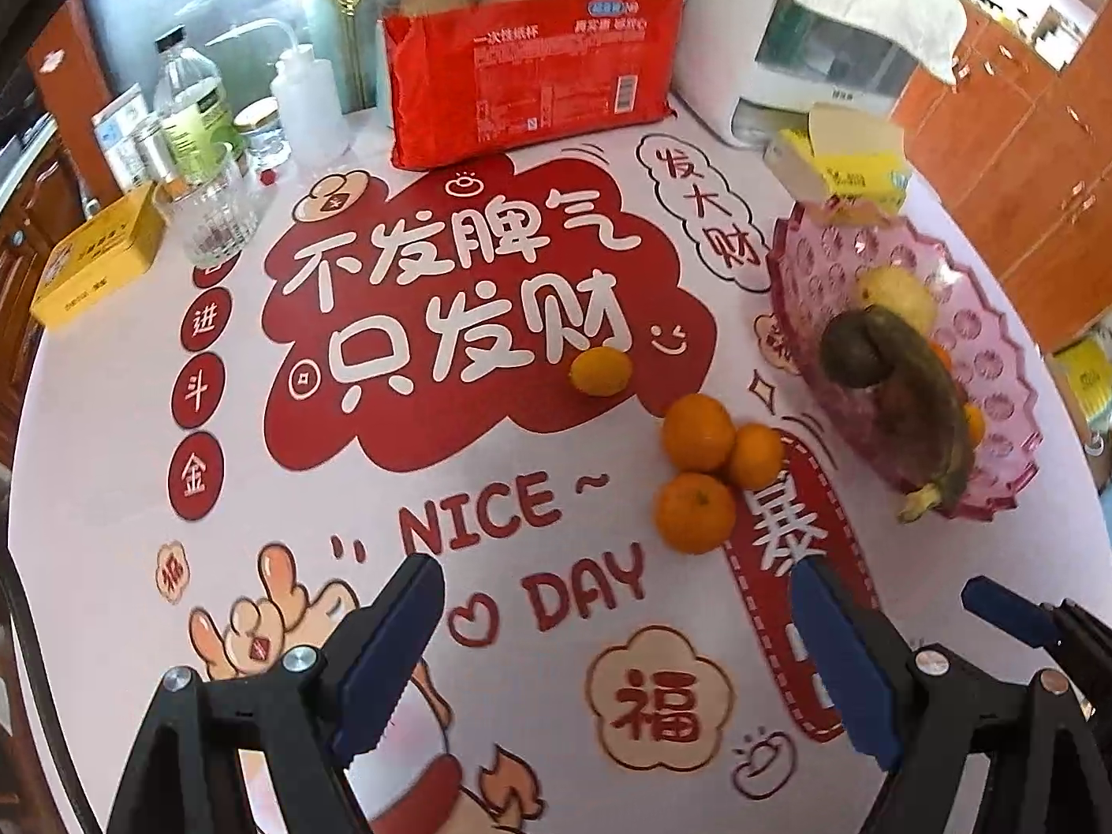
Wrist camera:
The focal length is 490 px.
From the camera's view, relative to the pink fruit plate at (817,260), the yellow fruit at (598,371) is on the left.
The yellow fruit at (598,371), as compared with the yellow tissue box at (843,164), is found further to the left in the image.
Toward the yellow fruit at (598,371), the yellow tissue box at (843,164) must move in the image in this vertical direction: down.
